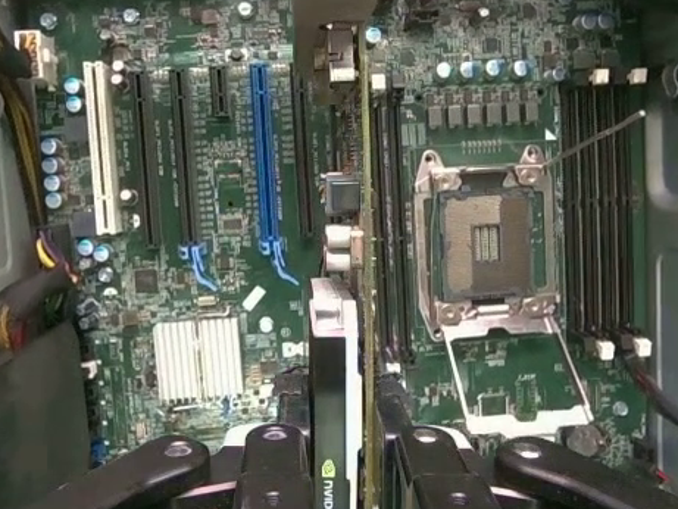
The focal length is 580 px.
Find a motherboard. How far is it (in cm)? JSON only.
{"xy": [196, 162], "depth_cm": 30.1}
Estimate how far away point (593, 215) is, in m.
0.310
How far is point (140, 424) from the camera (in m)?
0.307
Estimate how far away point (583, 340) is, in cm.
30.5
